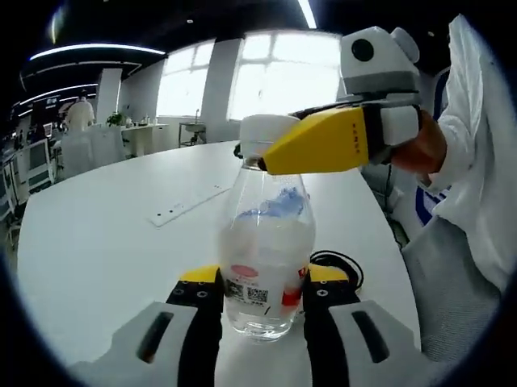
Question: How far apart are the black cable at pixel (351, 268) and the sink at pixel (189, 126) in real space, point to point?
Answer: ~315.3 centimeters.

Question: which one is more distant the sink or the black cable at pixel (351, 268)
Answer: The sink.

